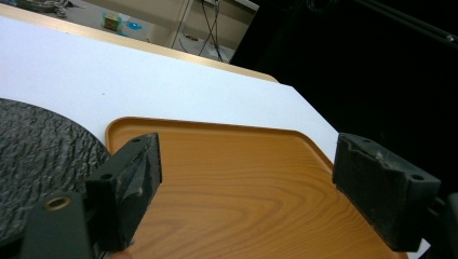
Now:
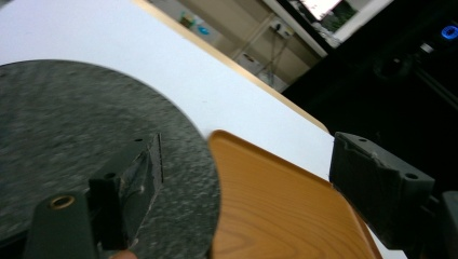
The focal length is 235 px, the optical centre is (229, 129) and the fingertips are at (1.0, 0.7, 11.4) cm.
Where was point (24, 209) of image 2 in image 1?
out of view
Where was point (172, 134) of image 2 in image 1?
[46, 142]
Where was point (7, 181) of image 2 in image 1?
out of view
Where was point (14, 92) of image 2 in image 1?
out of view
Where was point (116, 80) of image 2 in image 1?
out of view
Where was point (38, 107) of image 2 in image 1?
out of view
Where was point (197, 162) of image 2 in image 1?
[87, 162]
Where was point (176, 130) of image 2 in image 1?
[52, 135]
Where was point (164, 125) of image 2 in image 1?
[35, 135]
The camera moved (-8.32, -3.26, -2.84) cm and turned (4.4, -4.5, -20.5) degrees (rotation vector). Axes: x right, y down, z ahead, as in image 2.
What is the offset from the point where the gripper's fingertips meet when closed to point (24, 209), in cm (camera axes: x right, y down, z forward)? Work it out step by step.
Same point in image 1: out of view, so can't triangulate
Depth ≈ 13.9 cm
Right of the camera = (x − centre x) × depth / focal length = (24 − 229) × 13.9 / 235 = -12.1 cm
Down from the camera = (y − centre y) × depth / focal length = (209 − 129) × 13.9 / 235 = 4.7 cm
From the fingertips = (right, down, depth) − fingertips = (-12.1, 4.7, 13.9) − (1.0, 0.7, 11.4) = (-13.1, 4.0, 2.5) cm
Between the fingers? no
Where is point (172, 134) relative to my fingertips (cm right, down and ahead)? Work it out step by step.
Same point in image 1: (46, 142)
Lens distortion: small
With the camera's turn undone = (46, 142) rotated by (-4.4, 4.5, 20.5) degrees = (78, 100)
Parallax in x = 78 − 172 = -94 px
Pixels from centre = 78 − 229 = -151 px
Depth = (focal length × move right − pixels from centre × move ahead) / parallax = (235 × (-8.32) − (-151) × (-2.84)) / (-94) = (-1955.2 − 428.84) / (-94) = -2384.04 / (-94) = 25.4 cm
Right of the camera = (x − centre x) × depth / focal length = (172 − 229) × 25.4 / 235 = -6.2 cm
Down from the camera = (y − centre y) × depth / focal length = (134 − 129) × 25.4 / 235 = 0.5 cm
From the fingertips = (right, down, depth) − fingertips = (-6.2, 0.5, 25.4) − (1.0, 0.7, 11.4) = (-7.2, -0.2, 14.0) cm
Between the fingers? no
